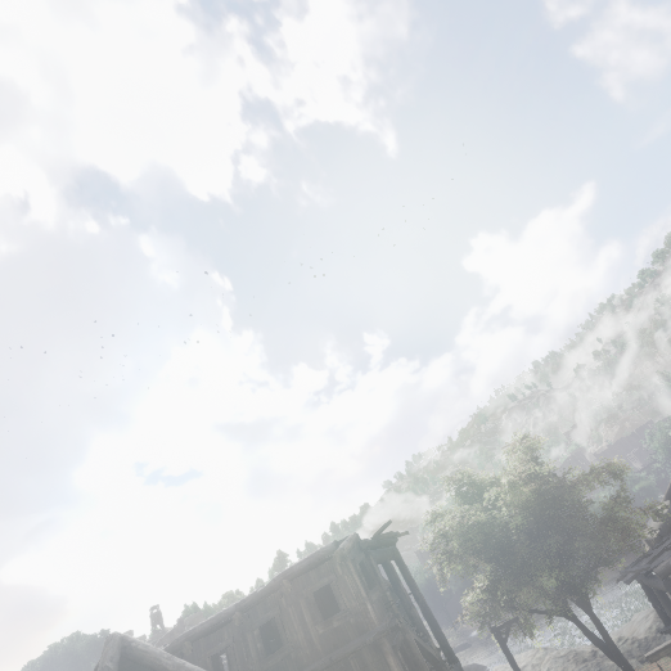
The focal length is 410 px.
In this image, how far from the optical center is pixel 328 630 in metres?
13.8

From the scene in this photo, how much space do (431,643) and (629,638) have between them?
19.2 m

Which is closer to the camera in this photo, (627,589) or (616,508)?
(616,508)

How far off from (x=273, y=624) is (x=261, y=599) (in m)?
2.49

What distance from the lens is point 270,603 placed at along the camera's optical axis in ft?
48.9

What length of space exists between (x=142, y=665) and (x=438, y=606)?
59.8m

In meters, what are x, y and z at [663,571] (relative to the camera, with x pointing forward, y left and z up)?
(16.58, -13.69, -9.86)

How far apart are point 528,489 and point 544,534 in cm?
571

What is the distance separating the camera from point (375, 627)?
13.3 metres

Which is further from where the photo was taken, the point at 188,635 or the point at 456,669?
the point at 456,669

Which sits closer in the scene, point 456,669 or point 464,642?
point 456,669

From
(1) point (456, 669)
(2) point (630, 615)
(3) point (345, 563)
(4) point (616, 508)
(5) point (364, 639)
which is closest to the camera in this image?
(5) point (364, 639)

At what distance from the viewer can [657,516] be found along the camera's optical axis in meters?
20.8

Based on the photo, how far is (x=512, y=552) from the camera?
22.2 metres

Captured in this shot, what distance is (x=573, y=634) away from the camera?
41.4m

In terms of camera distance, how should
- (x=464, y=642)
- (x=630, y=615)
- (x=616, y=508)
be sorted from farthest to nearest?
(x=464, y=642), (x=630, y=615), (x=616, y=508)

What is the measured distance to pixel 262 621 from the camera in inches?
578

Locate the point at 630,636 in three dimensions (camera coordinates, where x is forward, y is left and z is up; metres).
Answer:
(25.58, -18.90, -19.32)

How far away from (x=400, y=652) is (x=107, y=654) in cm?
924

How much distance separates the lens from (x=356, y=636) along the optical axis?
1347cm

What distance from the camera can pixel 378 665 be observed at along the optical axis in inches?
507

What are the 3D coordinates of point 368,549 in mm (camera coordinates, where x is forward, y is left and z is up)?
(16444, -1374, -8613)

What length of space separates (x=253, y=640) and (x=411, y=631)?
583 cm
